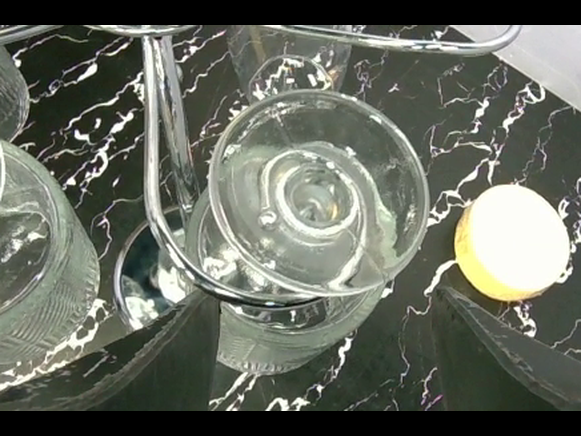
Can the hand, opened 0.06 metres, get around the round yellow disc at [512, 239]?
no
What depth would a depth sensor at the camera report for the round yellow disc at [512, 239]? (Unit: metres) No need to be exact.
0.49
